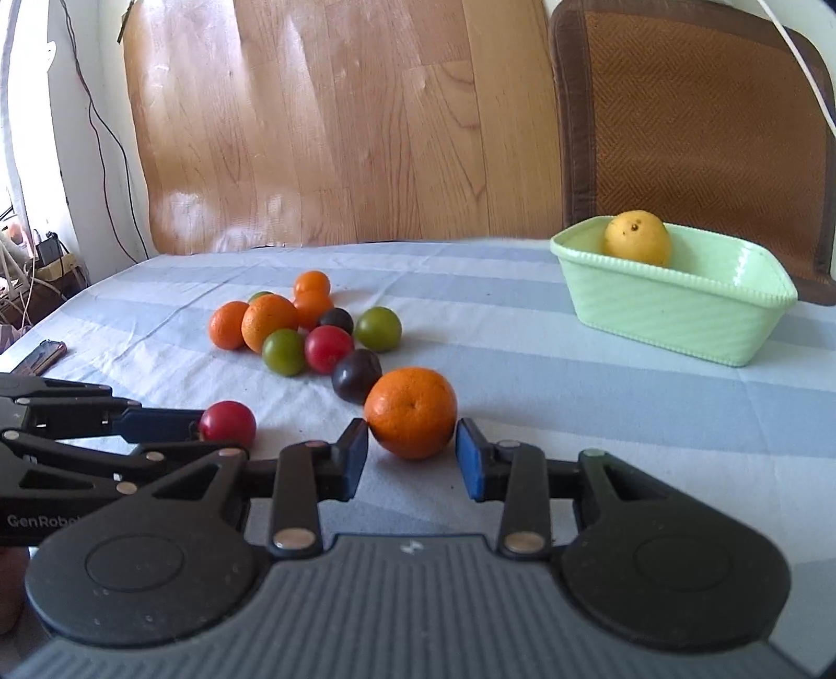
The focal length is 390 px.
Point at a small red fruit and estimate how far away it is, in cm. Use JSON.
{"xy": [329, 345], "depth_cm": 22.1}
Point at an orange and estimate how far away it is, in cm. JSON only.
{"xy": [410, 406], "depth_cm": 13.7}
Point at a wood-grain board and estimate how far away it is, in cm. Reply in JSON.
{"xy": [286, 121], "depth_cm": 47.6}
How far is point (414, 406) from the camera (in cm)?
13.8
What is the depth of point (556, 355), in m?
0.222
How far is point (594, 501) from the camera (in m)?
0.066
